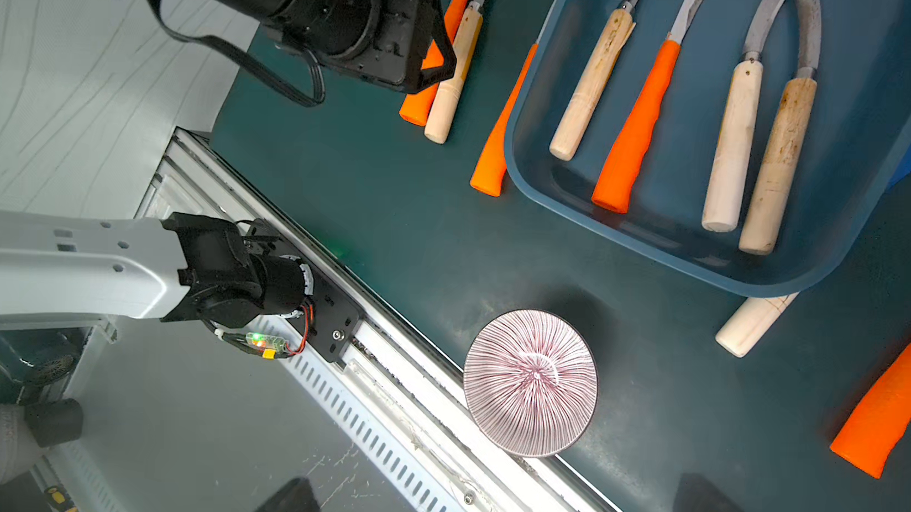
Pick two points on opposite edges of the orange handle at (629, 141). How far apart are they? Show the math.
Actual size ≈ 14.3 cm
Opposite edges: (607, 209), (664, 42)
Size in the image = sqrt((664 - 607)^2 + (209 - 42)^2) = 176 px
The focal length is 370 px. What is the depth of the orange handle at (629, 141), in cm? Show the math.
Distance from the camera = focal length * actual size / size in the image = 370 * 14.3 / 176 = 30.1 cm
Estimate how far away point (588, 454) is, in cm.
34.1
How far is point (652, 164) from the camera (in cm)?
33.0
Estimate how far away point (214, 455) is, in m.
0.487
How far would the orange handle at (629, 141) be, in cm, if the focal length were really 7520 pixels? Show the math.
Distance from the camera = focal length * actual size / size in the image = 7520 * 14.3 / 176 = 611.0 cm
